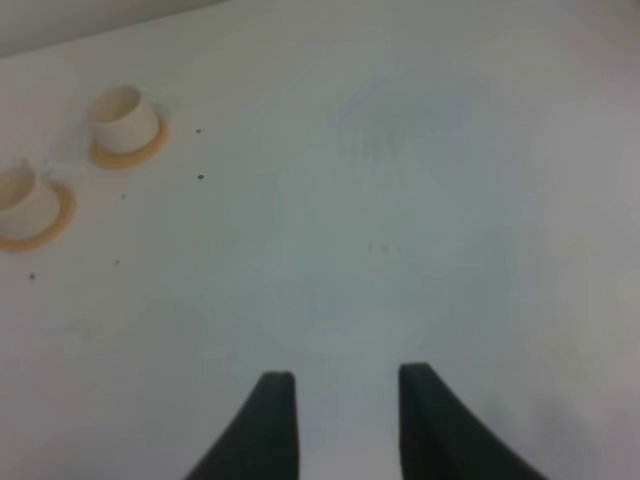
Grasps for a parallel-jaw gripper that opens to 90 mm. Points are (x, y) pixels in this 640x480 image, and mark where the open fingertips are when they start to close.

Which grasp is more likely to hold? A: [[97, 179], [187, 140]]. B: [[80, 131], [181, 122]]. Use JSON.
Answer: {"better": "B", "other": "slips"}

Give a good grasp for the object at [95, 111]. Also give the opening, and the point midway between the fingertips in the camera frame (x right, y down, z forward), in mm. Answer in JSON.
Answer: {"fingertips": [[87, 152], [173, 117]], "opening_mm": 68, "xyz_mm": [-140, -82, 455]}

